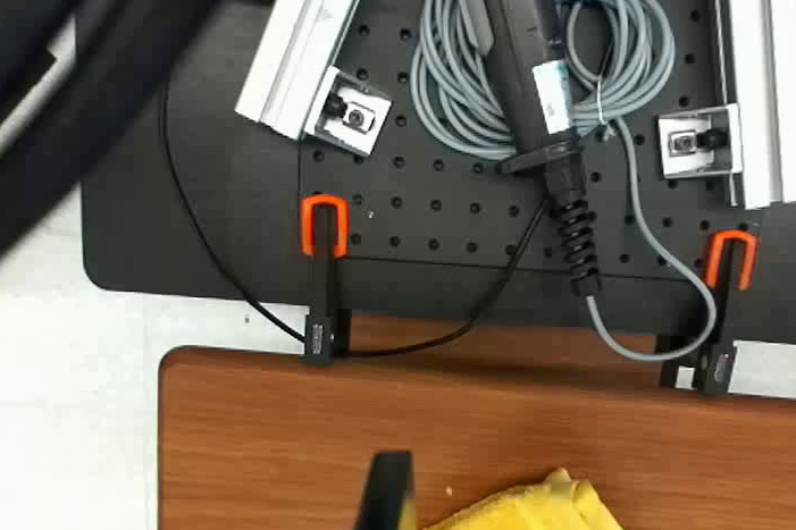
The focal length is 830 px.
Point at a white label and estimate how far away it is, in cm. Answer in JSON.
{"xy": [550, 73], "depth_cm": 47.1}
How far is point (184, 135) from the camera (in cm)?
52.2
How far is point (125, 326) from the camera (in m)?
1.278
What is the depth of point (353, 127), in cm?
51.6
